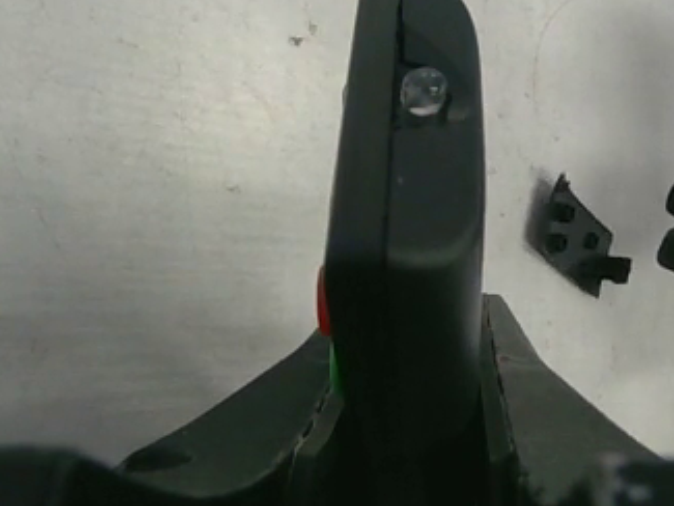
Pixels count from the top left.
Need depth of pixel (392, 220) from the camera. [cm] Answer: Roughly 6.7 centimetres
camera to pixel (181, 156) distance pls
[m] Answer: Roughly 0.179 metres
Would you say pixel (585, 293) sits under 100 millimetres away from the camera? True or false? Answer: False
